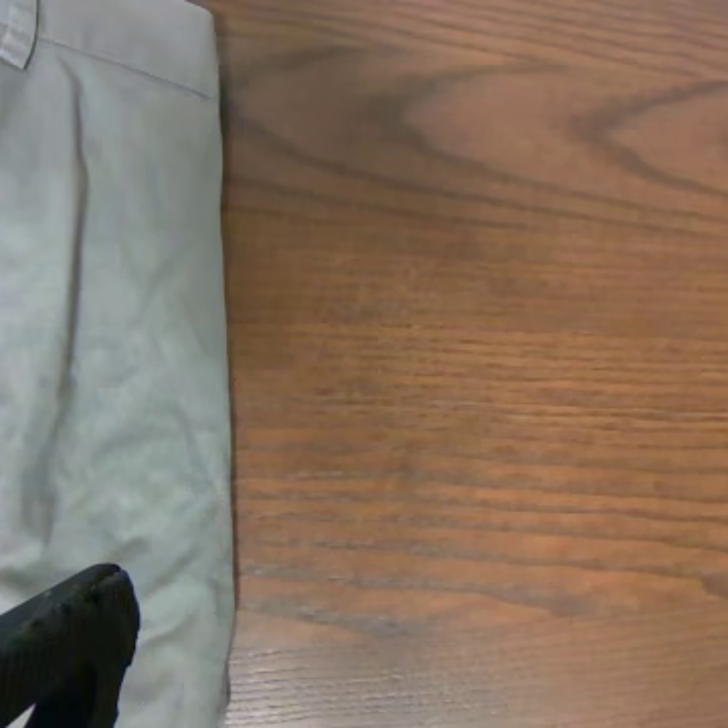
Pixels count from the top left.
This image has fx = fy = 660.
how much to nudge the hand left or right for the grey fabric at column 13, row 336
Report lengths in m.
0.163 metres left, approximately.
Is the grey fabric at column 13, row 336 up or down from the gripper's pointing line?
It's down.
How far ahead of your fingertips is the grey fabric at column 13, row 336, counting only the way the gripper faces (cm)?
15.3 centimetres.
